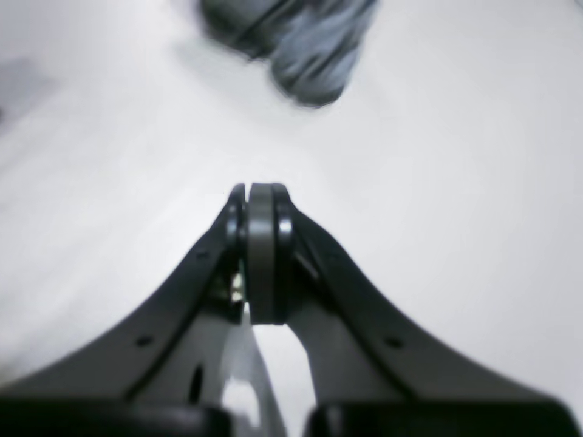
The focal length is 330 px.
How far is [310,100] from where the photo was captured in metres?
0.335

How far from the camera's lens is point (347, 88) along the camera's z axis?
345mm

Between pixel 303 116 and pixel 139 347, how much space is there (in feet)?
0.980

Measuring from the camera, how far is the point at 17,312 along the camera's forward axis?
220 millimetres

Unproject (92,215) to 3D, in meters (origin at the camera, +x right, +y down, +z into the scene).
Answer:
(-0.157, -0.003, 0.250)

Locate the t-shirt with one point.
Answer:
(300, 42)

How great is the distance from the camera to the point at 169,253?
259mm

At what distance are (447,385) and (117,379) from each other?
48 mm

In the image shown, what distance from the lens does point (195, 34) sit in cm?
32.0

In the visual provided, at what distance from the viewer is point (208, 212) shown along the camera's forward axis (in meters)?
0.274

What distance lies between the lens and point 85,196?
253mm

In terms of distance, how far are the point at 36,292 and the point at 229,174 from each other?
172 millimetres

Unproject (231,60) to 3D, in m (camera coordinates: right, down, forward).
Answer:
(-0.060, -0.156, 0.324)

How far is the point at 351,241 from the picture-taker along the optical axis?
0.306 m
